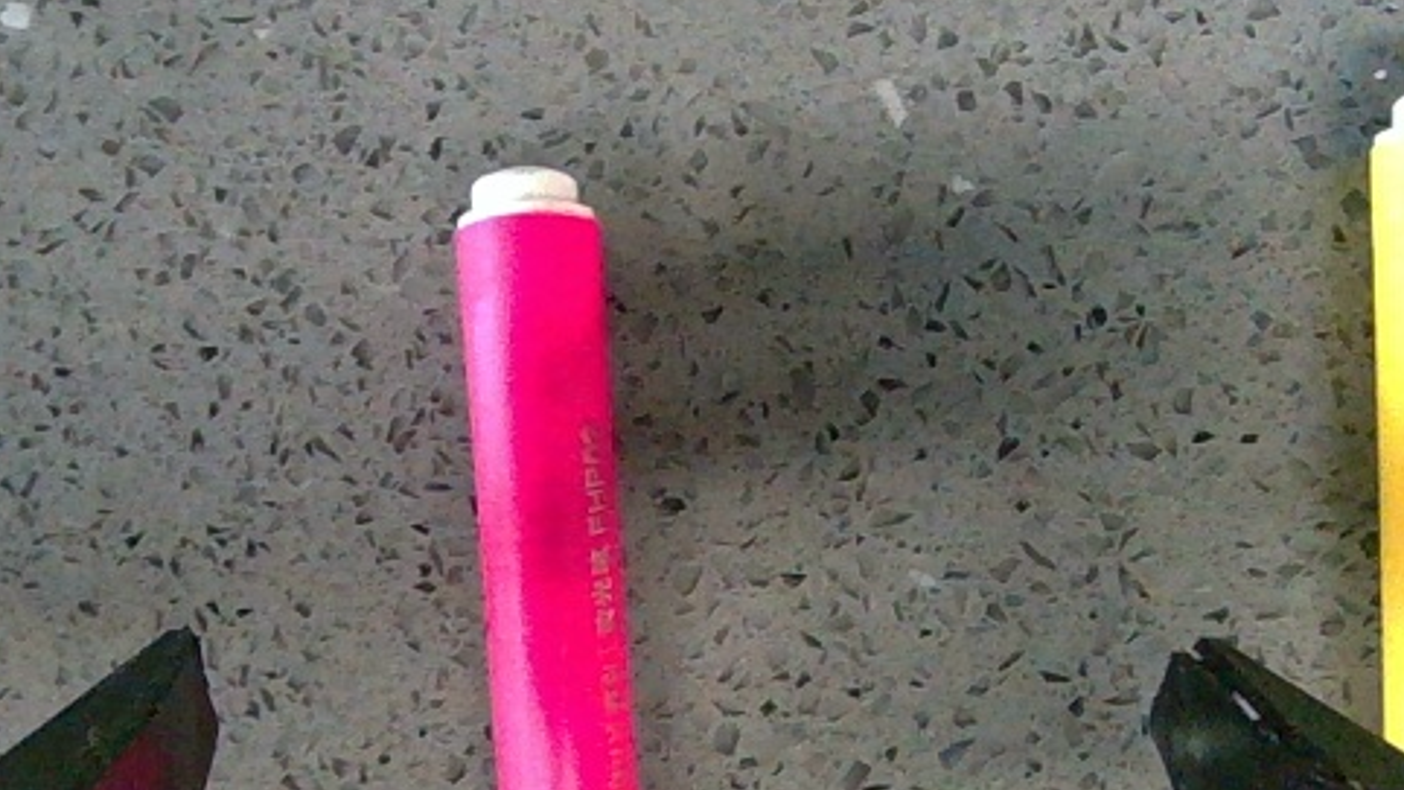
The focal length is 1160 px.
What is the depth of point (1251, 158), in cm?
12.3
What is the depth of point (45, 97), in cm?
14.2
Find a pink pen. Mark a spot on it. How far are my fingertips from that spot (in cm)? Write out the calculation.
Where the fingertips would meet: pixel (659, 671), depth ≈ 10.0 cm
Pink pen: pixel (531, 292), depth ≈ 12.3 cm
Forward = object depth - fingertip depth = 12.3 - 10.0 = 2.3 cm
Right of the fingertips ≈ -1.2 cm
Down from the fingertips ≈ -3.5 cm
Distance = √(forward² + right² + down²) = √(2.3² + (-1.2)² + (-3.5)²) = 4.4 cm
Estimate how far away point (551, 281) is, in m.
0.123
